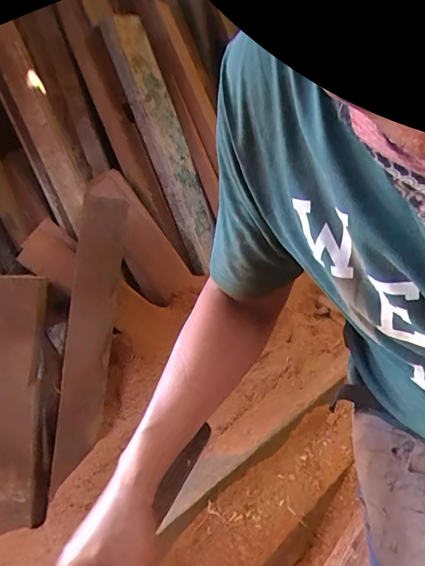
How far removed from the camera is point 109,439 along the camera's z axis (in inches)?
41.82

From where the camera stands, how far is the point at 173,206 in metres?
1.198

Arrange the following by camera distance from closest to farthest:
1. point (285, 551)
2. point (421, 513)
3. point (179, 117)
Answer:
point (421, 513) < point (285, 551) < point (179, 117)

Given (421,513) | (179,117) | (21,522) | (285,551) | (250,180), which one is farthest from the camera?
(179,117)

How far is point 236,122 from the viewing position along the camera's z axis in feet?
0.989

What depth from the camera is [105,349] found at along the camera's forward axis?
1.106 m

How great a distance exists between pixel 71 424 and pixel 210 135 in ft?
2.995

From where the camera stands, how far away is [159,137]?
1152mm

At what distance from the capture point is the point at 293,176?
292mm

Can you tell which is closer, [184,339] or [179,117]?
[184,339]

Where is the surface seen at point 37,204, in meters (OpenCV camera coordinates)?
(-0.520, -0.234, 1.239)

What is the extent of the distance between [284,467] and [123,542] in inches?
21.81

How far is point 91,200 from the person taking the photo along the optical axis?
1126 millimetres

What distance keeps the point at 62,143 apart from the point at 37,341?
0.554 m

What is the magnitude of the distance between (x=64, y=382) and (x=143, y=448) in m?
0.712

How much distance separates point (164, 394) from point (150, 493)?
9.5 centimetres

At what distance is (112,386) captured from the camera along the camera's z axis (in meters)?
1.085

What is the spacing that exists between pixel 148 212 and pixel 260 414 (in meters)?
0.619

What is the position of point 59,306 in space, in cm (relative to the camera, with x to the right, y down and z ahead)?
(-42.3, 6.6, 115.7)

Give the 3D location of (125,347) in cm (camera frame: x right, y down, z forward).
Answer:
(-23.1, 17.3, 111.5)

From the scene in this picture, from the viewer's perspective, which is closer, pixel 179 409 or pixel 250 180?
pixel 250 180

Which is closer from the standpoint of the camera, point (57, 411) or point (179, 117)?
point (57, 411)

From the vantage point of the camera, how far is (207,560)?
2.296ft
